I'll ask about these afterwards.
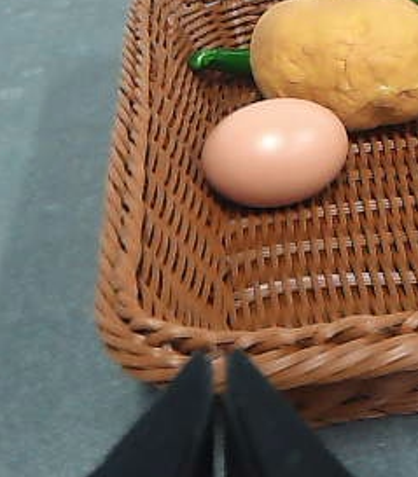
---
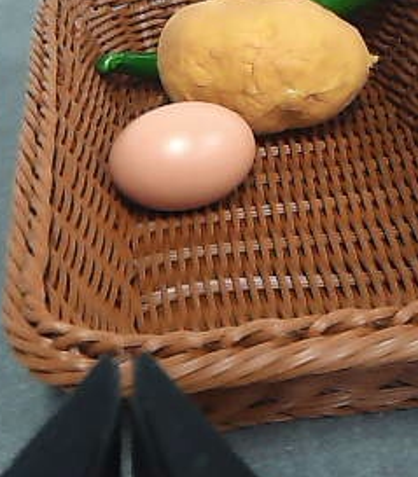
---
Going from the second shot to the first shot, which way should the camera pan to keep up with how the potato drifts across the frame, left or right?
right
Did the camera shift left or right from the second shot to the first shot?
left
